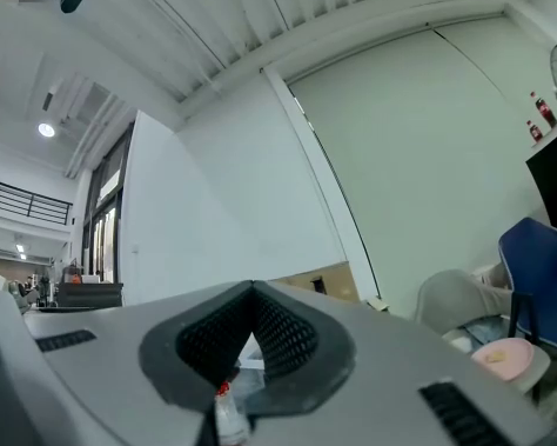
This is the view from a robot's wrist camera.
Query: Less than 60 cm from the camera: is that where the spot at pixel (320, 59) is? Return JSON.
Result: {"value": false}
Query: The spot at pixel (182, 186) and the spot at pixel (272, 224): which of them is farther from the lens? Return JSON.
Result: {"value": "spot at pixel (182, 186)"}
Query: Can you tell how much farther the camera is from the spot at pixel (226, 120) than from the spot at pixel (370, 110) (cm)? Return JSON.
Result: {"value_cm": 25.1}
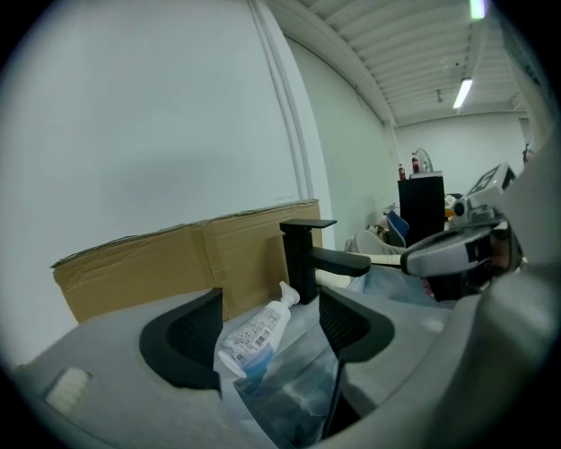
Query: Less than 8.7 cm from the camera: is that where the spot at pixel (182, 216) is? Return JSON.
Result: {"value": false}
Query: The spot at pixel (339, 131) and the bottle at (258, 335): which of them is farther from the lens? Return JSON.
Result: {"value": "spot at pixel (339, 131)"}
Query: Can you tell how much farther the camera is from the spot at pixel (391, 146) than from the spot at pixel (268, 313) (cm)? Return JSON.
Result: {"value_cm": 234.4}
